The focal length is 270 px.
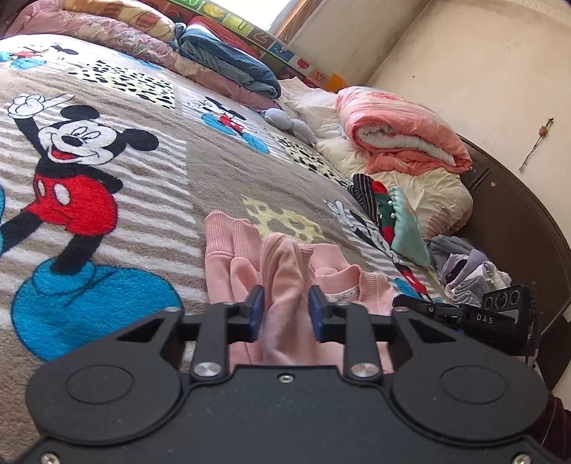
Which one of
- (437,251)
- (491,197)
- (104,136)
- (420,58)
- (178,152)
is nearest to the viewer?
(104,136)

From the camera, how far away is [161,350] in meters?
0.063

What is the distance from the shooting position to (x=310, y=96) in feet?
4.363

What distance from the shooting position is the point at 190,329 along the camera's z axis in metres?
0.086

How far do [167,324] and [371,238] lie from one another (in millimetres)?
516

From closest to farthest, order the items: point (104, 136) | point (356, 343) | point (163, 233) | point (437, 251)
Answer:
point (356, 343)
point (163, 233)
point (104, 136)
point (437, 251)

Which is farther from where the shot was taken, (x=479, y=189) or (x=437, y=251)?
(x=479, y=189)

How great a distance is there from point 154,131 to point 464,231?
4.015 ft

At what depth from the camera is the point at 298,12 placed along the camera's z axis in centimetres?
126.7

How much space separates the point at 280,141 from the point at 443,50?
5.079ft

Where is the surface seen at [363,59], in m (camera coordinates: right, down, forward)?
(0.573, -1.281, 1.647)

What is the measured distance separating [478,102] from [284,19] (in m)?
1.318

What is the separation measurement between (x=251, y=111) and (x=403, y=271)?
0.856 m

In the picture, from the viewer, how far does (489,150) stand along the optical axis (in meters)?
1.065

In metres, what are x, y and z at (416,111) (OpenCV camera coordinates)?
(0.538, -0.492, 0.936)

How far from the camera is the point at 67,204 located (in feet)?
0.499

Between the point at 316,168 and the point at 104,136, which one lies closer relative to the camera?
the point at 104,136

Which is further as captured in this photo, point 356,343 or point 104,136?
point 104,136

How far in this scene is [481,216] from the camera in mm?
986

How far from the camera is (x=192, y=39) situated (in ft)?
2.752

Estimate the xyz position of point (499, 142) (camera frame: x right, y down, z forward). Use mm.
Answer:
(1129, -466, 1018)

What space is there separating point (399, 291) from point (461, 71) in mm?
1641

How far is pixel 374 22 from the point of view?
4.725 ft
